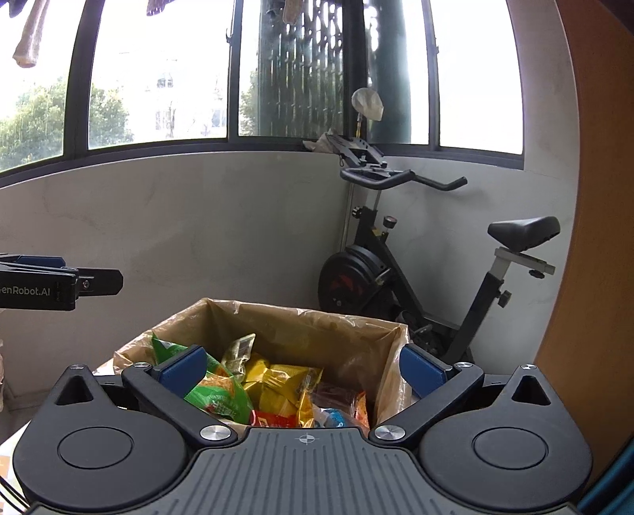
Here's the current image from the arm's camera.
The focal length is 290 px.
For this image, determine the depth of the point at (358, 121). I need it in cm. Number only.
152.4

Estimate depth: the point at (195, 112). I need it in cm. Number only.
116.5

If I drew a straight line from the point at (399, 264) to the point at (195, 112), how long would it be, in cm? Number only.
125.6

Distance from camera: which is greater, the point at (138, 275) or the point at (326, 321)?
point at (138, 275)

